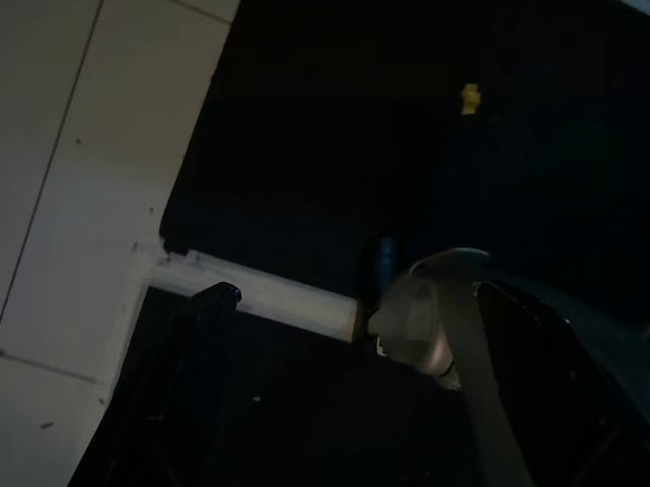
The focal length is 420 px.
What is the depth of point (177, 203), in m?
0.631
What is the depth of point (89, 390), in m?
0.644
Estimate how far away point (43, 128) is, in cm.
60.0
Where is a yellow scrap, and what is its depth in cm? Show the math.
Position in the image: (468, 96)
Edge pixels: (470, 83), (470, 115)
Size in pixels = 115 - 83 = 32 px
Physical size ≈ 4.9 cm
Depth = focal length · physical size / size in pixels = 420 · 4.9 / 32 = 64.3 cm
